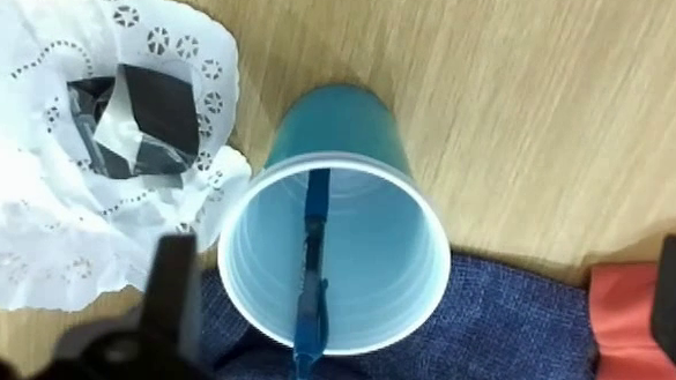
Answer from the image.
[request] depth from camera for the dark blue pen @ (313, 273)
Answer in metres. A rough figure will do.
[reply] About 0.41 m.
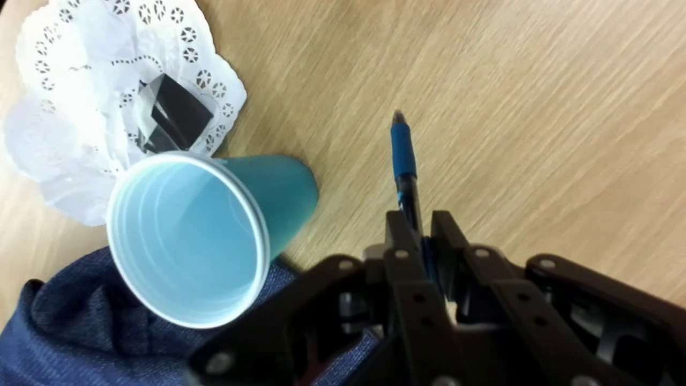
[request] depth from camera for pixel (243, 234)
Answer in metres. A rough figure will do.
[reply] About 0.30 m.
